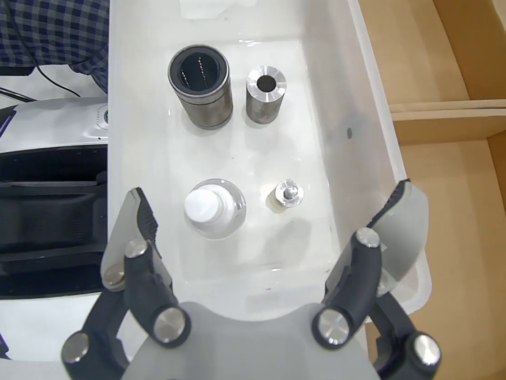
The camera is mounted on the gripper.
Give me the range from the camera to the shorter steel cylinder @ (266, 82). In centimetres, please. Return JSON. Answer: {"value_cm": 21.2}
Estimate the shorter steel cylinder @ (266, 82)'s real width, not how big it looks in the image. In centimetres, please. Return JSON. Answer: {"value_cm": 3.5}
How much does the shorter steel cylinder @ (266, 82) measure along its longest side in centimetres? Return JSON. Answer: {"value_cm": 5.9}
